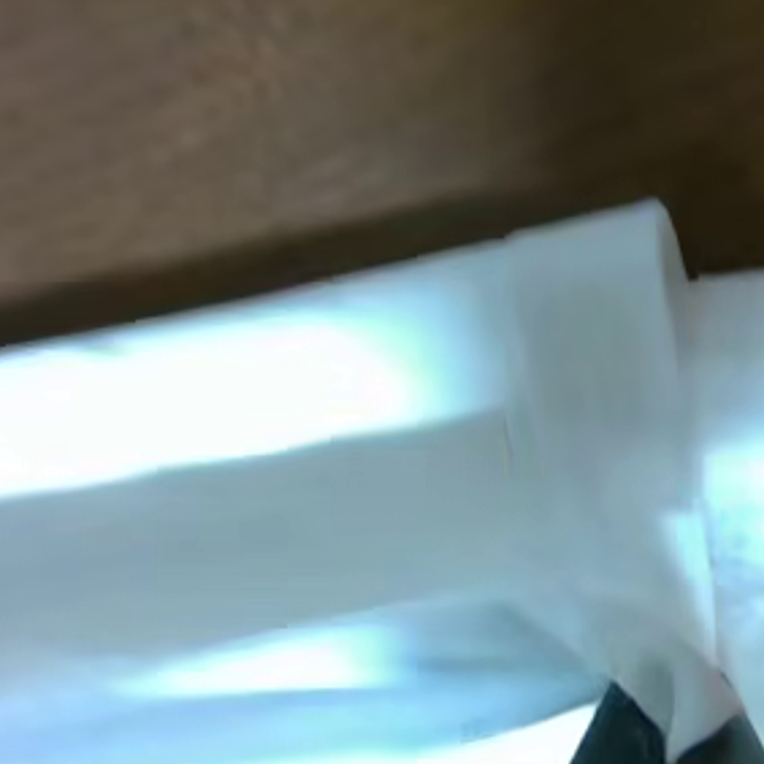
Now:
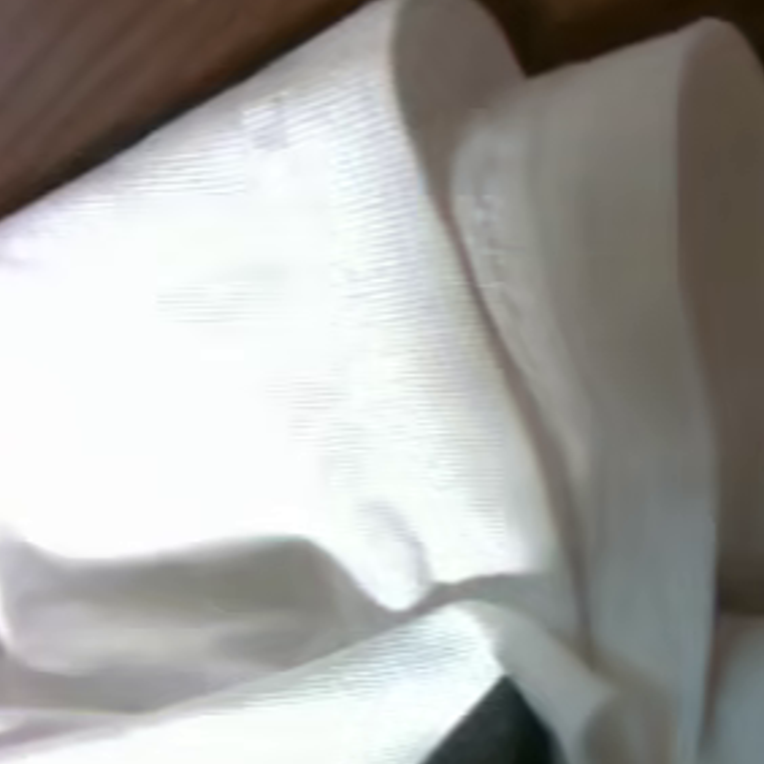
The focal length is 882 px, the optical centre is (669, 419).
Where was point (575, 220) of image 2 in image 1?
[520, 367]
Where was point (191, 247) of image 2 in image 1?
[157, 348]
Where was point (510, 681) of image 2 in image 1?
moved
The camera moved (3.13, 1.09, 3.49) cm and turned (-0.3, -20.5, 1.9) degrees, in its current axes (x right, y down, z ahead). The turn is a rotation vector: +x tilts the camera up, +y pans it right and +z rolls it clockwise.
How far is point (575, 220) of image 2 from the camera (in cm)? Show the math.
In image 1: (520, 367)
Lens distortion: small
With the camera's turn undone = (520, 367) rotated by (0.3, 20.5, -1.9) degrees = (837, 362)
Parallax in x = 837 - 575 = 262 px
Pixels from centre = 837 - 669 = 168 px
Depth = (focal length · move right - pixels from centre · move ahead) / parallax = (882 · 3.13 - 168 · 3.49) / 262 = (2760.66 - 586.32) / 262 = 2174.34 / 262 = 8.3 cm
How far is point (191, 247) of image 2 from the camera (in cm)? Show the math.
In image 1: (157, 348)
Lens distortion: small
With the camera's turn undone = (157, 348) rotated by (0.3, 20.5, -1.9) degrees = (517, 362)
Parallax in x = 517 - 191 = 326 px
Pixels from centre = 517 - 669 = -152 px
Depth = (focal length · move right - pixels from centre · move ahead) / parallax = (882 · 3.13 - (-152) · 3.49) / 326 = (2760.66 - (-530.48)) / 326 = 3291.14 / 326 = 10.1 cm
